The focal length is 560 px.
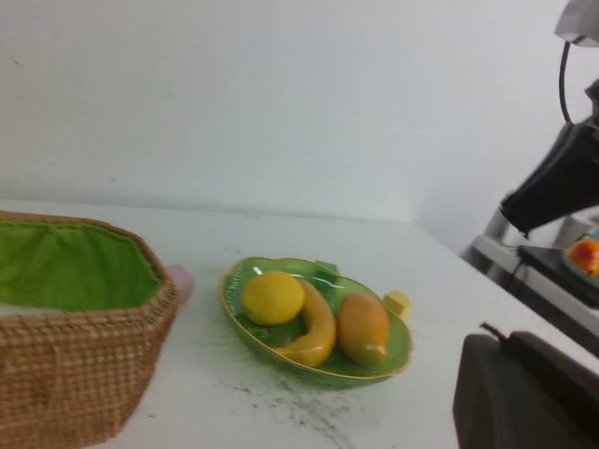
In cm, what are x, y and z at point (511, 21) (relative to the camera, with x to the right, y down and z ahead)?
(37.1, -35.7, 101.3)

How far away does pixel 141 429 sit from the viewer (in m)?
0.47

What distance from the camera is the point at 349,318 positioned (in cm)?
64.6

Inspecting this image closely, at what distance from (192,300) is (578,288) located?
824 millimetres

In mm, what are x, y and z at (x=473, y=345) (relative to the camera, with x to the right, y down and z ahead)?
(33, 23, 110)

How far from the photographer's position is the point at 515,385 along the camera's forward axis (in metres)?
0.10

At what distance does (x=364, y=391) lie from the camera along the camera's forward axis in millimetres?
614

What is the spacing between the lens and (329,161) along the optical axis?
999 mm

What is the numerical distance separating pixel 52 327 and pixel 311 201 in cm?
69.7

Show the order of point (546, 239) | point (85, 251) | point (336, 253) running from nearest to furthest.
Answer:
1. point (85, 251)
2. point (336, 253)
3. point (546, 239)

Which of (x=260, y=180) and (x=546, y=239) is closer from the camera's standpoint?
(x=260, y=180)

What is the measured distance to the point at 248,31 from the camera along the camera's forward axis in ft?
2.62

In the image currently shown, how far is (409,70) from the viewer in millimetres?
968

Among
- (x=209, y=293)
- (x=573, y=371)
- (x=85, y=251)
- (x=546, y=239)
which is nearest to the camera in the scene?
(x=573, y=371)

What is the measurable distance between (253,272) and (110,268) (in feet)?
0.79

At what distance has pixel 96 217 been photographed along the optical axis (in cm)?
77.6

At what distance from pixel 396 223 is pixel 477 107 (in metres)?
0.27

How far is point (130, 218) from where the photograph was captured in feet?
2.66

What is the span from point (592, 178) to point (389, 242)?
0.69 metres

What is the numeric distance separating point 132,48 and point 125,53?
1.2cm

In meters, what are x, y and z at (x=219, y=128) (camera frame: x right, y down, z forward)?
(-0.122, -0.148, 0.864)

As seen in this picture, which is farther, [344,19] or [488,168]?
[488,168]

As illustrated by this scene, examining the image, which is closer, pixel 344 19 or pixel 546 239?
pixel 344 19
